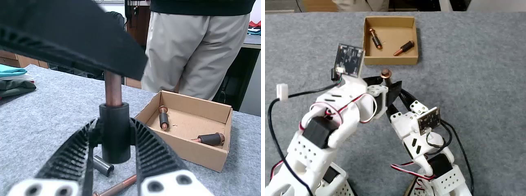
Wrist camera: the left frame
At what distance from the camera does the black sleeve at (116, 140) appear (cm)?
11.7 cm

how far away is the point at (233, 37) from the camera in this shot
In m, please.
0.598 m

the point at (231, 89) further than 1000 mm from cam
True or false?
true

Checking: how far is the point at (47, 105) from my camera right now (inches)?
18.1 in

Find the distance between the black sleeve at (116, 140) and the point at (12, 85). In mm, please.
450 mm

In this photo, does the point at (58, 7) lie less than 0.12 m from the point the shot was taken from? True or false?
true

